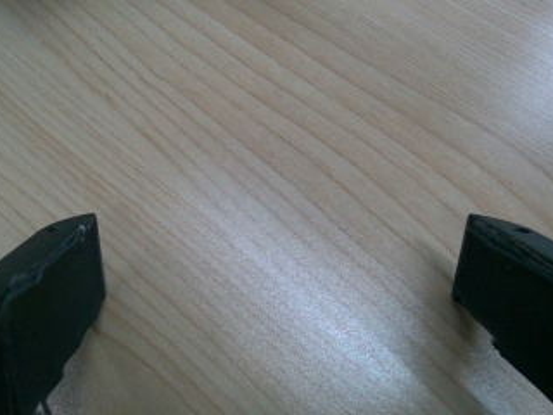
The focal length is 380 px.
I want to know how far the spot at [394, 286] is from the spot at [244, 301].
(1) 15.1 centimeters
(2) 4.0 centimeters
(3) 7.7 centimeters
2
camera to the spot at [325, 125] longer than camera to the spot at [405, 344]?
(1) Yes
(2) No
1
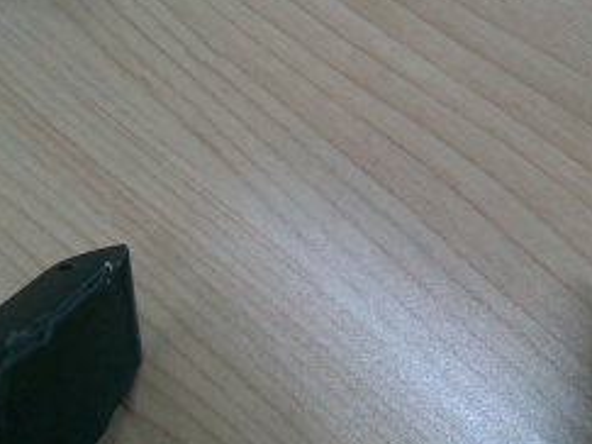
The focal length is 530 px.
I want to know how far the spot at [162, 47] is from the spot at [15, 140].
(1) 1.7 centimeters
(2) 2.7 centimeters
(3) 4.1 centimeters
3
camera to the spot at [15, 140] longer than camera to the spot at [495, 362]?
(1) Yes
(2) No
1
